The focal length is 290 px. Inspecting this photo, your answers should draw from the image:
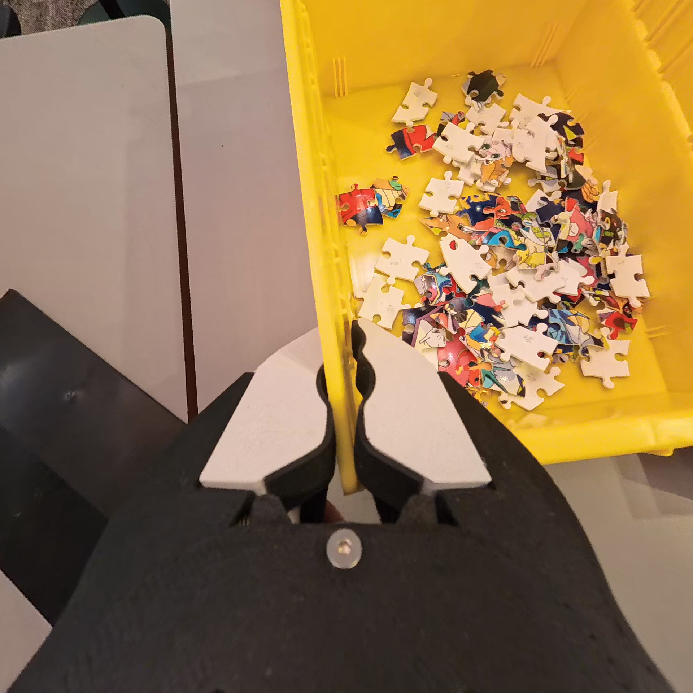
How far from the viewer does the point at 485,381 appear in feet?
0.584

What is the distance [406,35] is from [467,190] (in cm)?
11.1

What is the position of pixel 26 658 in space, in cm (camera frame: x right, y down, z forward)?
(-19.3, 18.9, 17.6)

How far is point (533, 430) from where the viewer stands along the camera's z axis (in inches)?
5.41

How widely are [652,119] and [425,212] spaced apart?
5.21 inches

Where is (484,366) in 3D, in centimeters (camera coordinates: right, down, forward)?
(8.6, 1.3, 18.0)

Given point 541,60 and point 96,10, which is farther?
point 96,10

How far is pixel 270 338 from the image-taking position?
0.659ft

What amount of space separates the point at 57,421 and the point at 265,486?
23.1cm

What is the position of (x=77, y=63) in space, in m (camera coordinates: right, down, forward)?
(-0.244, -0.256, 0.263)

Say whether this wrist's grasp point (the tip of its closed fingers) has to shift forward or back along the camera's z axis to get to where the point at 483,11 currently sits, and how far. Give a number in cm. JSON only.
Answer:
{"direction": "forward", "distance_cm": 4.9}

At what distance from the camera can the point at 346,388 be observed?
10.5cm

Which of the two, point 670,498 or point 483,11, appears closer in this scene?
point 670,498

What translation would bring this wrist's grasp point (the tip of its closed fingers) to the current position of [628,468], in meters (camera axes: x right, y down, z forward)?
(0.170, 0.084, 0.033)

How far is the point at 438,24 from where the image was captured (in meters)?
0.195

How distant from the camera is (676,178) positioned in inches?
6.37

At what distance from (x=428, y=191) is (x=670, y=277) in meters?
0.153

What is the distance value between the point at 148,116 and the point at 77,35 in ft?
0.400

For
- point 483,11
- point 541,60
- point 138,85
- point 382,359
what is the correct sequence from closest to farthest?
point 382,359 < point 483,11 < point 541,60 < point 138,85

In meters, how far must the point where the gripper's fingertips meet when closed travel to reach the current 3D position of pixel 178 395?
0.141

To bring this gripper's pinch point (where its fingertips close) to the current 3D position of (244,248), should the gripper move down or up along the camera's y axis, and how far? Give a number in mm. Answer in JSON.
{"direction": "up", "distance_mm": 62}

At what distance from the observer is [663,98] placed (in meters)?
0.162

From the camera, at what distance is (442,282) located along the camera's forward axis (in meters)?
0.192

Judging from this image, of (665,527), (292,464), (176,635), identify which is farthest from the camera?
(665,527)

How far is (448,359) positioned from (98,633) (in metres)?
0.175

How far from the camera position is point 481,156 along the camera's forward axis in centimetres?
21.0

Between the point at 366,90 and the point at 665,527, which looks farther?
the point at 366,90
